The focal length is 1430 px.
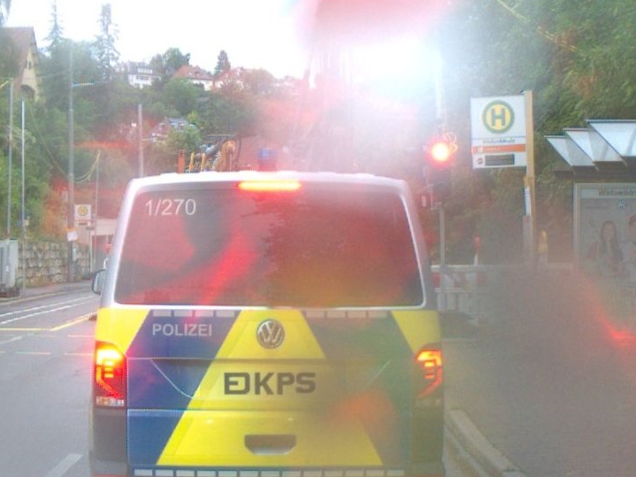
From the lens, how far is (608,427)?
471 inches

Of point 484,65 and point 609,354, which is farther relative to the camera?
point 484,65

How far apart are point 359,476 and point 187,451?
0.85m

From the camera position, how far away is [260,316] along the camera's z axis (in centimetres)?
698

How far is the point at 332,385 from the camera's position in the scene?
6993mm

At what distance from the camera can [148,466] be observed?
6.91 meters

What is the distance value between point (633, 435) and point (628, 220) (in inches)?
324

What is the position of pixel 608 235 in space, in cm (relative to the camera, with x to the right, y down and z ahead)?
(386, -3, 1929)

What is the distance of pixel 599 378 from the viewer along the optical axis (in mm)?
16062

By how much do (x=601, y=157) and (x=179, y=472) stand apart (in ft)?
33.5

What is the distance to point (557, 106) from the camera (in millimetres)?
28953

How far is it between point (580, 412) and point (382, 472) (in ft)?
20.8

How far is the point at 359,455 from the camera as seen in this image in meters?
7.00

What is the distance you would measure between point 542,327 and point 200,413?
12.6m

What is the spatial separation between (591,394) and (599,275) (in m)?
5.12

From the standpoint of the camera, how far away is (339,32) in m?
58.5

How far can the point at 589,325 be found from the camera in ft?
63.4

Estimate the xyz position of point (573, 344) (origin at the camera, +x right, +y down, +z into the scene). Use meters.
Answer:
(3.75, 1.50, 21.27)

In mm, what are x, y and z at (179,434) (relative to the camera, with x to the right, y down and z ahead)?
(-682, 917, 6968)
